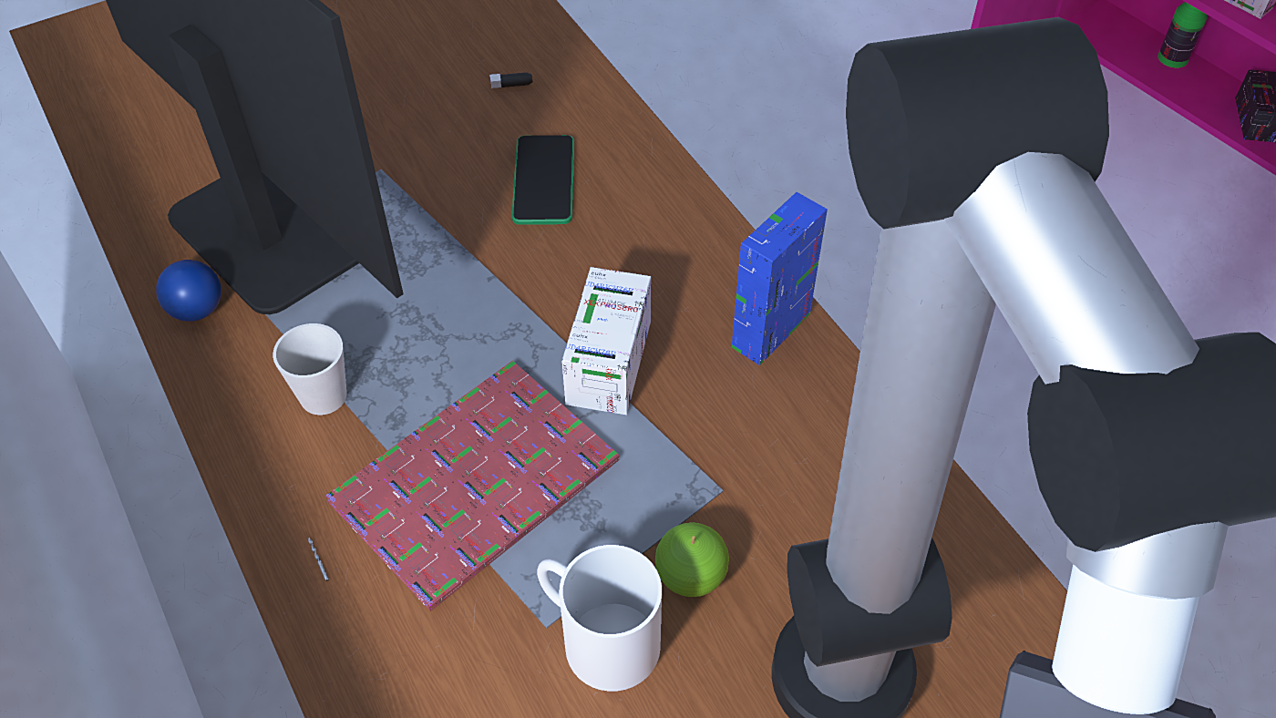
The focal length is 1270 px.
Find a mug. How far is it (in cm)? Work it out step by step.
Location: (608, 607)
Endpoints: (589, 549), (637, 684)
Apparent size = √((637 - 589)² + (684 - 549)²) = 143 px
Actual size ≈ 13.0 cm
Depth = focal length · actual size / apparent size = 1270 · 13.0 / 143 = 115.5 cm
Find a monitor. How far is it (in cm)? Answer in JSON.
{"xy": [278, 127], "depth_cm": 123.4}
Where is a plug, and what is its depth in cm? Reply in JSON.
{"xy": [510, 79], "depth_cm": 161.2}
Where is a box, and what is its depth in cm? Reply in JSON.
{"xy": [777, 277], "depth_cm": 125.3}
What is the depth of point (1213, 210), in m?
2.408
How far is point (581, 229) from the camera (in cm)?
147.3
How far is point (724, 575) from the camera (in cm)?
116.1
